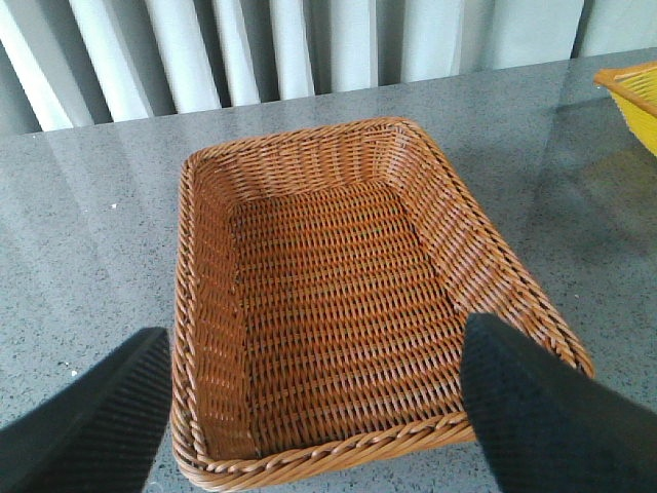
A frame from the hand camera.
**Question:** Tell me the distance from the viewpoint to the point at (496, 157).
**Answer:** Approximately 583 millimetres.

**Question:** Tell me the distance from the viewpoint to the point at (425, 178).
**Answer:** Approximately 476 millimetres.

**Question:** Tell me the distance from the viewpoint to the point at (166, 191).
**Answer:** Approximately 565 millimetres.

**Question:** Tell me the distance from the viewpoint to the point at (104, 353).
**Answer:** Approximately 401 millimetres.

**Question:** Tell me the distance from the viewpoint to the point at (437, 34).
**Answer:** Approximately 700 millimetres.

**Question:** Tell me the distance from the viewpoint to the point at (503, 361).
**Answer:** Approximately 92 millimetres.

